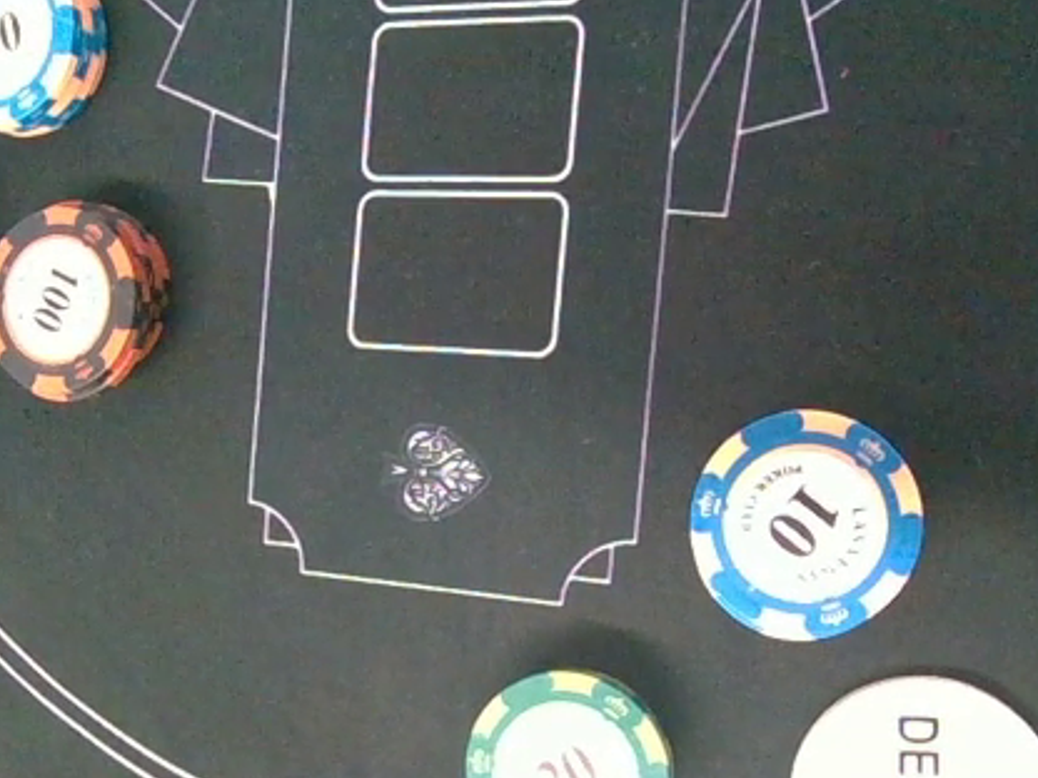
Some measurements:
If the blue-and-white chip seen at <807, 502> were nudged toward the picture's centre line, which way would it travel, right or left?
left

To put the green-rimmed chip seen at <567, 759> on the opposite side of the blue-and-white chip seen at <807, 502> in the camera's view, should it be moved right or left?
right

